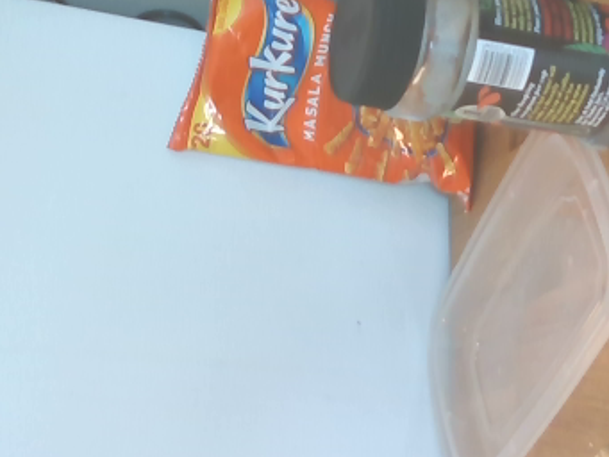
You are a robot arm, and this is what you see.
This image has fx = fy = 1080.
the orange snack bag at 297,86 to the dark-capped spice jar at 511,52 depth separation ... 197 millimetres.
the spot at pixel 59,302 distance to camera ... 632 millimetres.
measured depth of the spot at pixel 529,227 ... 597 millimetres.
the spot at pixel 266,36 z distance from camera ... 645 millimetres.
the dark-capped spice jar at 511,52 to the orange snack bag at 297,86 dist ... 218 millimetres.
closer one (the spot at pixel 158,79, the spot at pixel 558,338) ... The spot at pixel 558,338.
